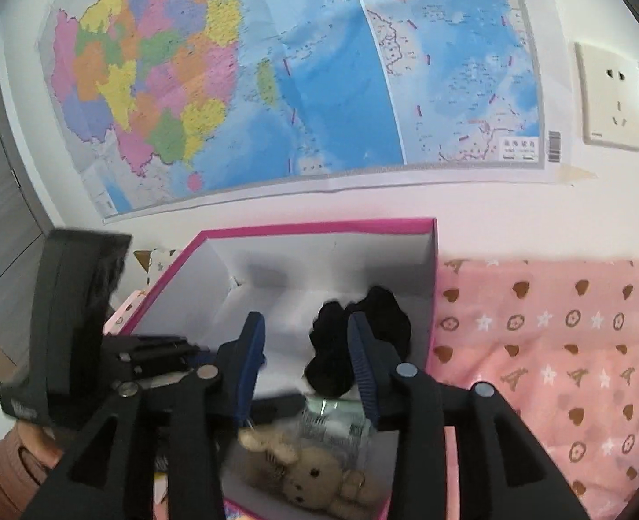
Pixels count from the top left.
Question: Which one is less deep in the scene, pixel (463, 428) or pixel (138, 93)?
Answer: Looking at pixel (463, 428) and pixel (138, 93), the camera sits closer to pixel (463, 428).

Question: How far does the camera sit from pixel (294, 481), in centimetres?
Answer: The distance between the lens and pixel (294, 481) is 14.5 cm.

Question: How far is pixel (138, 93) from pixel (301, 48), in centimetres?
Answer: Between pixel (138, 93) and pixel (301, 48), the distance is 25.5 cm.

Question: need distance pixel (463, 428) to pixel (260, 288)
[centimetres]
Answer: distance from pixel (463, 428) to pixel (260, 288) is roughly 34.1 cm

Question: Is it more than 44 cm from the camera to pixel (285, 64)? (yes/no)
Answer: No

